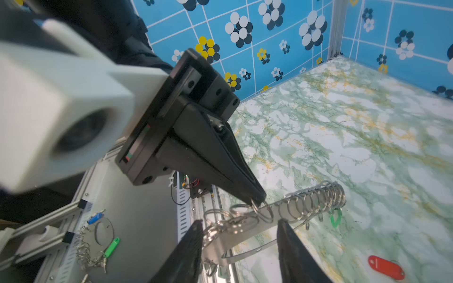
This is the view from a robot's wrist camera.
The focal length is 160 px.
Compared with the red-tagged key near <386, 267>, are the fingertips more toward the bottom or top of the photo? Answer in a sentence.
The fingertips are nearer the top of the photo than the red-tagged key near <386, 267>.
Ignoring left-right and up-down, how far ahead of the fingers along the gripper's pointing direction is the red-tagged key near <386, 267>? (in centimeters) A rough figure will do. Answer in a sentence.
The axial distance from the jaws to the red-tagged key near <386, 267> is 9 cm.
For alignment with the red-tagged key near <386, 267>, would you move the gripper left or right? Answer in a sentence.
Compared with the jaws, the red-tagged key near <386, 267> is off to the right.
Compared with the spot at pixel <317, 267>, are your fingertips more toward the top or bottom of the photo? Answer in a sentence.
The fingertips are nearer the top of the photo than the spot at pixel <317, 267>.
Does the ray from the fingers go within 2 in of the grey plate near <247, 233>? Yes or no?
yes
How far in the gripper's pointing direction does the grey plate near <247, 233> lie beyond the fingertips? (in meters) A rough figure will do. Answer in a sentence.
Ignoring sideways offset, the grey plate near <247, 233> is ahead of the fingertips along the gripper's axis by 0.01 m.
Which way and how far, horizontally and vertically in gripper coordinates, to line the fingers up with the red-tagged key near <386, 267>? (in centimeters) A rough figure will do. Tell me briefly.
Go 26 cm right and 24 cm down.
